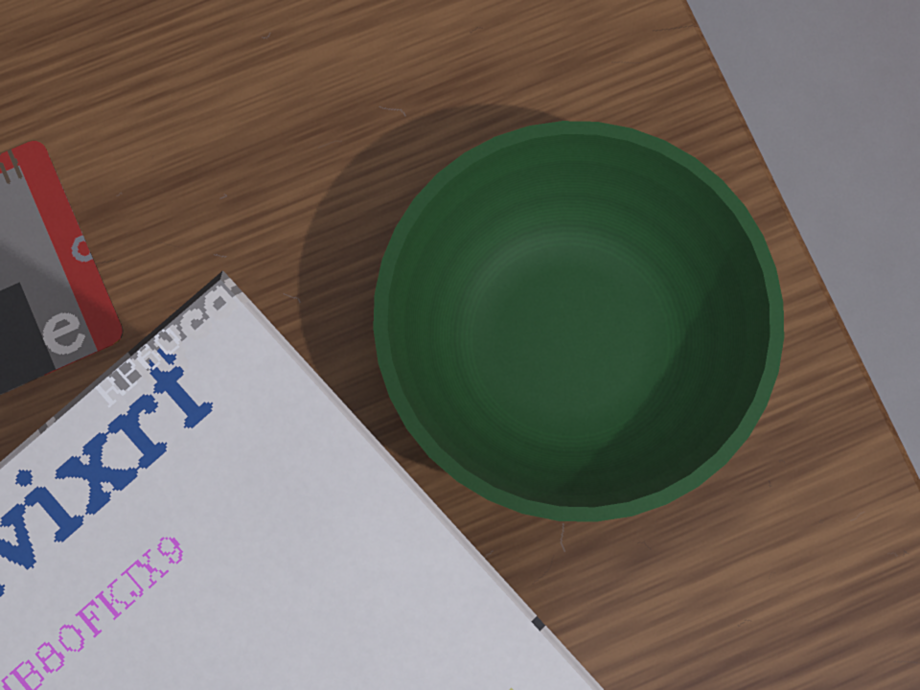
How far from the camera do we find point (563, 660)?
0.13 m

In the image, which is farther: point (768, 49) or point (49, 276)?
point (768, 49)

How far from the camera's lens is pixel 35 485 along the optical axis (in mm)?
131

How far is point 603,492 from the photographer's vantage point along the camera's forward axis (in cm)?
29.5

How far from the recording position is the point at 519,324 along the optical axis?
12.52 inches

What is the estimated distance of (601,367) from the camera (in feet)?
1.04

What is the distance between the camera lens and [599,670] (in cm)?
30.7

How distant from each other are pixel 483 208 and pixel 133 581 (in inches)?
7.60

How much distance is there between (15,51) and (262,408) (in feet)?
0.77

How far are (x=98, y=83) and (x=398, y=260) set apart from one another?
9.4cm

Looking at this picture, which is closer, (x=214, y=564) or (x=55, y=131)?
(x=214, y=564)

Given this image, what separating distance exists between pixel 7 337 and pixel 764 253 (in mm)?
172

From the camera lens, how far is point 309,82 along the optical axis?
33.4 centimetres

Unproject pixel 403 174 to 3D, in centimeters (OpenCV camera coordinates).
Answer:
(-1.3, -4.0, 32.9)

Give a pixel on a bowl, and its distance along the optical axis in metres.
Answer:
(579, 321), 0.318 metres

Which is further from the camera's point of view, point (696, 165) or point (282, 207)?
point (282, 207)

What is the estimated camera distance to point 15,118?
0.33 metres

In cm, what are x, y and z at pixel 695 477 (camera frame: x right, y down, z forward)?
(4.8, 2.7, 28.6)
